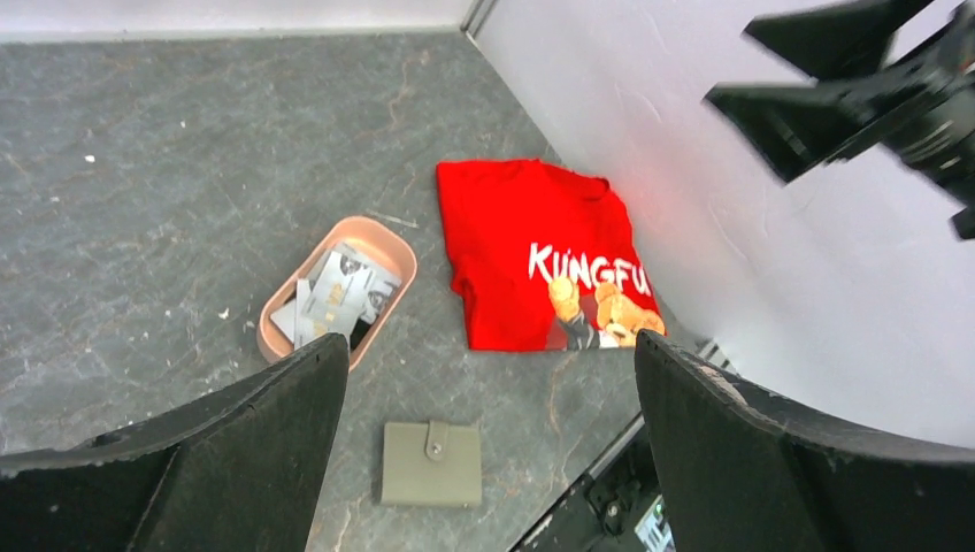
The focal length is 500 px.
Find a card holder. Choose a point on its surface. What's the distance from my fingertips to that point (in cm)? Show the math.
Where the fingertips would meet: pixel (488, 339), depth ≈ 14.9 cm
Card holder: pixel (431, 451), depth ≈ 49.6 cm
Ahead = object depth − fingertip depth = 49.6 − 14.9 = 34.7 cm
Right of the fingertips ≈ -6.2 cm
Down from the fingertips ≈ 15.5 cm
Straight-line distance = √(ahead² + right² + down²) = √(34.7² + (-6.2)² + 15.5²) = 38.5 cm
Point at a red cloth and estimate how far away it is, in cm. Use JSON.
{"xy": [536, 221], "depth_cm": 74.3}
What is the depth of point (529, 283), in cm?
69.0
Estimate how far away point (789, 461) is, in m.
0.071
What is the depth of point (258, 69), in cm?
63.5
